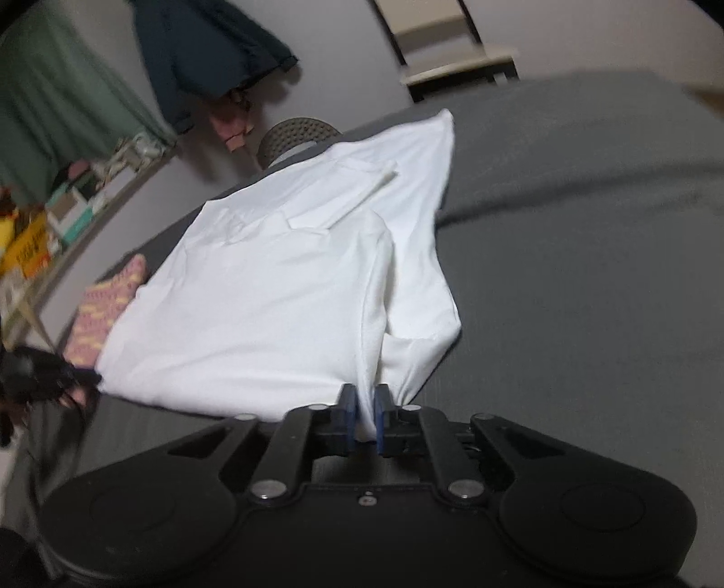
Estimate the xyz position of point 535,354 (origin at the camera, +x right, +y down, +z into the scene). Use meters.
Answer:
(0.079, 0.019, 0.143)

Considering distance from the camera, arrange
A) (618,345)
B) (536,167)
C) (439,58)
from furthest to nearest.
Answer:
1. (439,58)
2. (536,167)
3. (618,345)

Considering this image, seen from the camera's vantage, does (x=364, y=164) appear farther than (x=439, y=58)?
No

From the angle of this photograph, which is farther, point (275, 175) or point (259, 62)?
point (259, 62)

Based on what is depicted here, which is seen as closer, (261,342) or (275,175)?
(261,342)

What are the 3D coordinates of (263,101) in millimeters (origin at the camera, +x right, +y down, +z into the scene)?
(-510, -1039, 1355)

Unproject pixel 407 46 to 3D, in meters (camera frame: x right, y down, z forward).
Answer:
(0.169, -1.140, 1.095)

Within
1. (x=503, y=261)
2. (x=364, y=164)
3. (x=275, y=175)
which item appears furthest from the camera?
(x=275, y=175)

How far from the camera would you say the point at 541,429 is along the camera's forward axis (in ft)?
0.402

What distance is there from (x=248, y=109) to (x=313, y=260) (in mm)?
1457

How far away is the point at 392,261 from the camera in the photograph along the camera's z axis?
0.670 feet

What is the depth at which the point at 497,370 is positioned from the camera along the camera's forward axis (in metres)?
0.148

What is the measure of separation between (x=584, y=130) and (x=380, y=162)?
0.703 ft

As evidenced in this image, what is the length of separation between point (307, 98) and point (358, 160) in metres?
1.358

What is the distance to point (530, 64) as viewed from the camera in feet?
3.552

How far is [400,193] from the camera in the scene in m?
0.274

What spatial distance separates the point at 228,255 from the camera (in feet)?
0.968

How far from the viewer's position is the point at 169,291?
0.328 meters

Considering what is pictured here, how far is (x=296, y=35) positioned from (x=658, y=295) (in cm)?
164.0

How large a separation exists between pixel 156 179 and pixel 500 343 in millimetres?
1431

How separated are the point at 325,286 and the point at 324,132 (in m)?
1.554

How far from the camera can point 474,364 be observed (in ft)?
0.507

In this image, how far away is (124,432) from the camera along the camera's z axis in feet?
0.808
